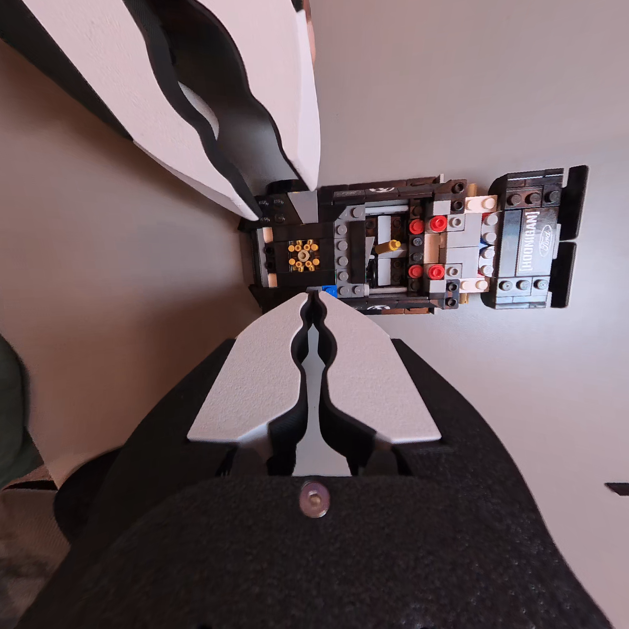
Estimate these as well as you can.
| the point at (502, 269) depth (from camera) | 13.0 cm |
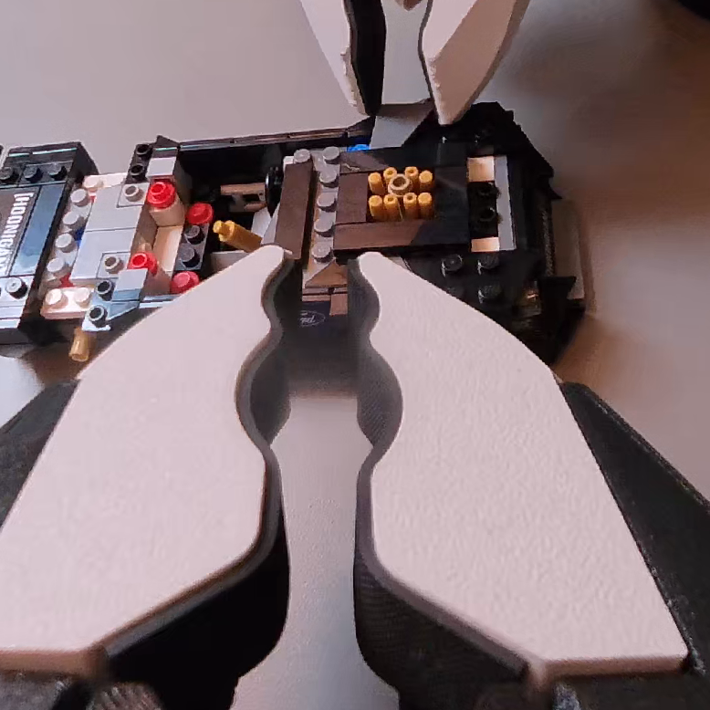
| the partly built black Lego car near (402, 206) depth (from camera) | 17.5 cm |
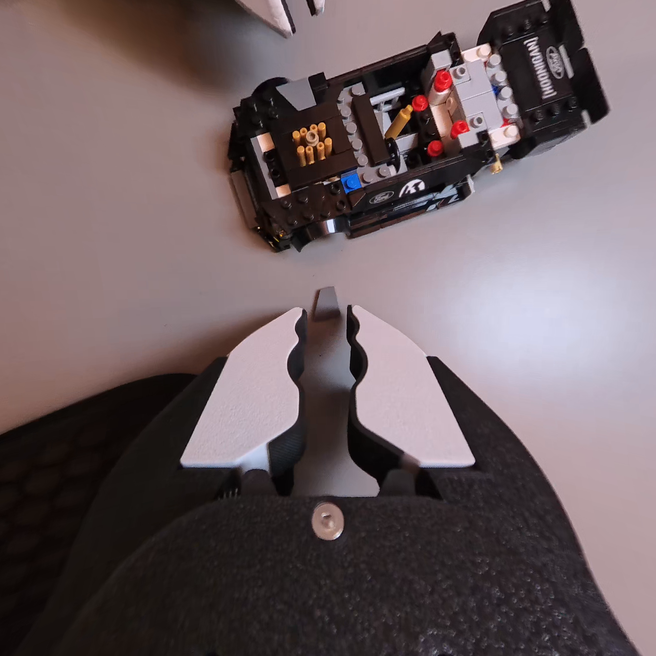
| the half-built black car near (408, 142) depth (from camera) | 14.4 cm |
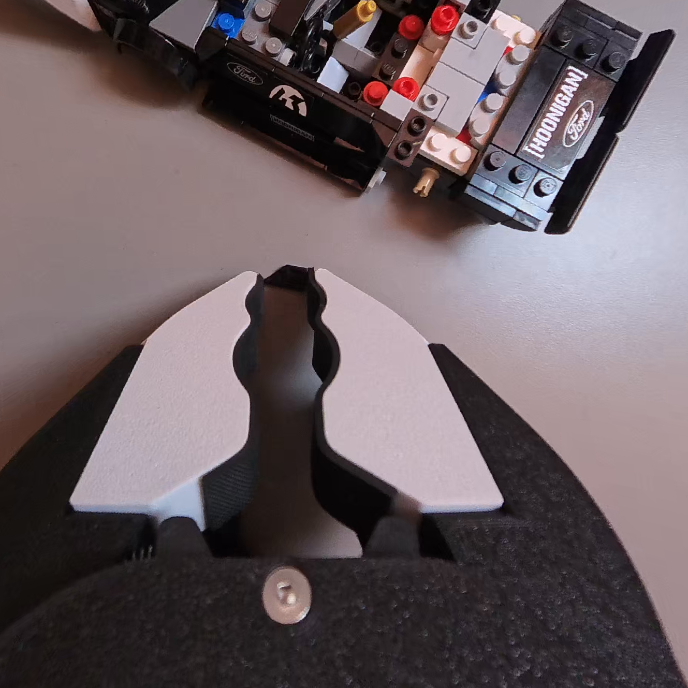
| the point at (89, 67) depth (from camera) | 12.8 cm |
